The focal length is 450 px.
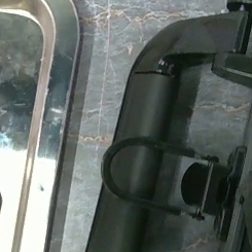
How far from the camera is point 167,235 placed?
0.205 metres

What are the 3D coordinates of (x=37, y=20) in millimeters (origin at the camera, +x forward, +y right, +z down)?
(229, -45, -54)

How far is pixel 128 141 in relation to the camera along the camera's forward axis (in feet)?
0.615

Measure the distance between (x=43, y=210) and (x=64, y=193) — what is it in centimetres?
1.3

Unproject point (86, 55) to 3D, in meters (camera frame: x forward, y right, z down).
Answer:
(0.224, -0.020, -0.035)

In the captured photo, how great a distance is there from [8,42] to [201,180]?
12.2 centimetres

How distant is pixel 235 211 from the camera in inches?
6.04

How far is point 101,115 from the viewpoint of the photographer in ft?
0.717

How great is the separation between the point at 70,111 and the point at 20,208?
0.054 meters

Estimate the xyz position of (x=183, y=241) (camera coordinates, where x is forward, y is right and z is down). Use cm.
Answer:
(20.4, 2.7, 5.3)

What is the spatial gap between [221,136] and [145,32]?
0.207ft

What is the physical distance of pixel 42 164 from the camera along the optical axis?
0.701 feet

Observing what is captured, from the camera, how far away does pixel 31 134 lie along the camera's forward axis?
22.1cm

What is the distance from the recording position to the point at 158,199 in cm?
19.1

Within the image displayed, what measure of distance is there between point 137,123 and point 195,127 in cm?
3.4

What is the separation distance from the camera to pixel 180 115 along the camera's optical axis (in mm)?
213

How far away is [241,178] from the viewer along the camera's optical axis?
0.155m
